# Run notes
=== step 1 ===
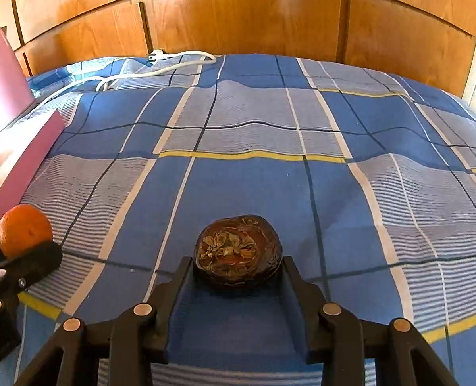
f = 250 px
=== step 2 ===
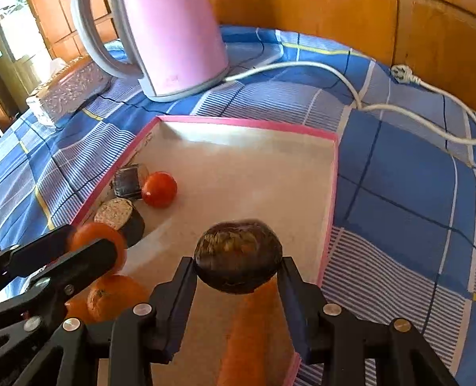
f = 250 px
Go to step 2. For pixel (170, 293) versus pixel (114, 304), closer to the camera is pixel (170, 293).
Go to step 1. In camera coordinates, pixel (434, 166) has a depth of 187 mm.
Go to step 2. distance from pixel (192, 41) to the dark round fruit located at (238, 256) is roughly 288 mm
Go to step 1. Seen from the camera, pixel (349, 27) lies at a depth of 363 mm.
